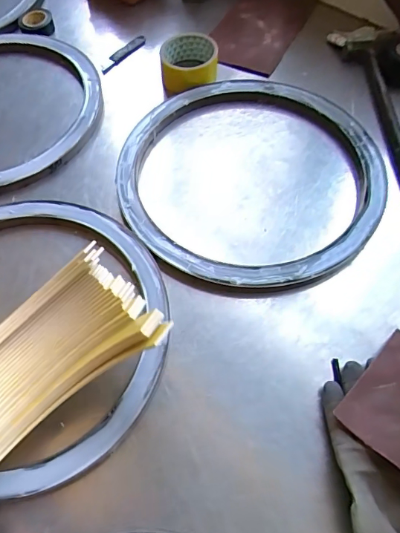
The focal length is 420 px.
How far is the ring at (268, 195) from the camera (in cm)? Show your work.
Edge pixels: (115, 183), (387, 183)
Actual size ≈ 35.4 cm
Size in pixels = 387 - 115 = 272 px
Depth = focal length * actual size / size in pixels = 420 * 35.4 / 272 = 54.7 cm
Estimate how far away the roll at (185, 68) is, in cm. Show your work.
Edge pixels: (188, 32), (187, 90)
Actual size ≈ 8.7 cm
Size in pixels = sqrt((188 - 187)^2 + (90 - 32)^2) = 58 px
Depth = focal length * actual size / size in pixels = 420 * 8.7 / 58 = 63.0 cm
